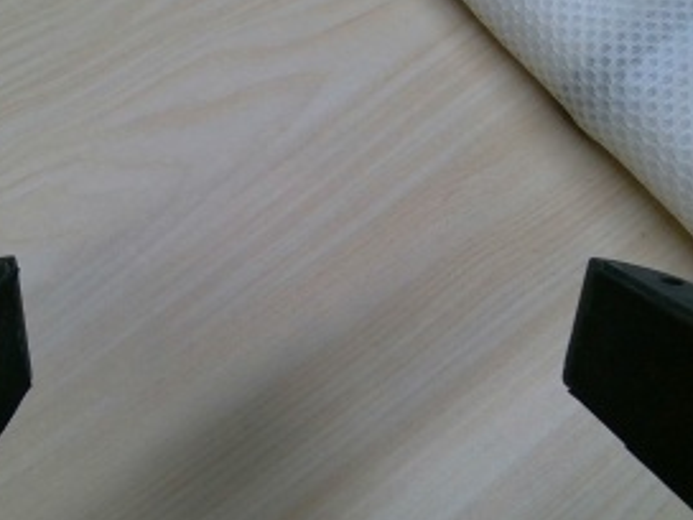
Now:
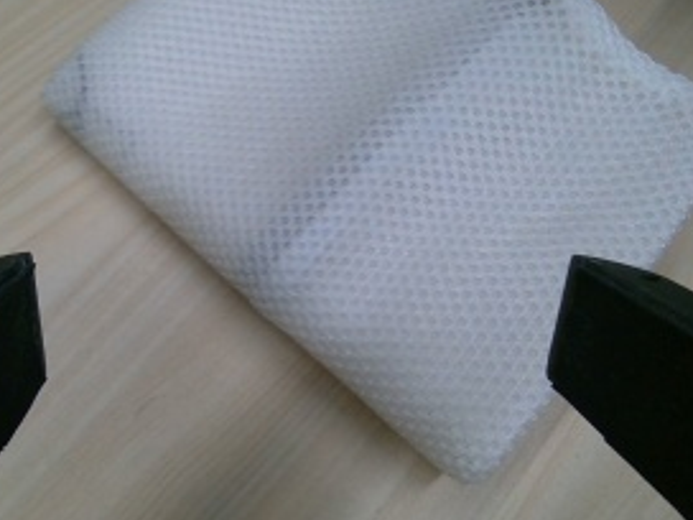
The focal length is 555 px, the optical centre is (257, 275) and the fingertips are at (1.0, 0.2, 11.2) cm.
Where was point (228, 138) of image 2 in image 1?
out of view
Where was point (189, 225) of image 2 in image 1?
[518, 31]
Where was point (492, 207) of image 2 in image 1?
out of view
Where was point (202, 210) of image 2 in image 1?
[537, 16]
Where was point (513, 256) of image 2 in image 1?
out of view
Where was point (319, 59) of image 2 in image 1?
out of view
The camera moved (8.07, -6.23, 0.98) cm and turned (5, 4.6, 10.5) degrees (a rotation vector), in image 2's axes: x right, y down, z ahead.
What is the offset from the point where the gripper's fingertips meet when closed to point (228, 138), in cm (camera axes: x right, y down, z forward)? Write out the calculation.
Same point in image 1: out of view, so can't triangulate
Depth ≈ 19.4 cm
Right of the camera = (x - centre x) · depth / focal length = (228 - 257) · 19.4 / 555 = -1.0 cm
Down from the camera = (y - centre y) · depth / focal length = (138 - 275) · 19.4 / 555 = -4.8 cm
From the fingertips = (right, down, depth) - fingertips = (-1.0, -4.8, 19.4) - (1.0, 0.2, 11.2) = (-2.0, -5.0, 8.2) cm
If I closed now, would that point be between the fingertips? no
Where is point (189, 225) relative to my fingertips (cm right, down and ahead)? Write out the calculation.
Same point in image 1: (518, 31)
Lens distortion: small
With the camera's turn undone = (518, 31) rotated by (-5, -4.6, -10.5) degrees = (417, 57)
Shift in x = 417 - 189 = 228 px
Pixels from centre = 417 - 257 = 160 px
Depth = (focal length · move right - pixels from centre · move ahead) / shift = (555 · 8.07 - 160 · 0.98) / 228 = (4478.85 - 156.8) / 228 = 4322.05 / 228 = 19.0 cm
Right of the camera = (x - centre x) · depth / focal length = (189 - 257) · 19.0 / 555 = -2.3 cm
Down from the camera = (y - centre y) · depth / focal length = (225 - 275) · 19.0 / 555 = -1.7 cm
From the fingertips = (right, down, depth) - fingertips = (-2.3, -1.7, 19.0) - (1.0, 0.2, 11.2) = (-3.3, -1.9, 7.8) cm
If I closed now, would that point be between the fingertips? no
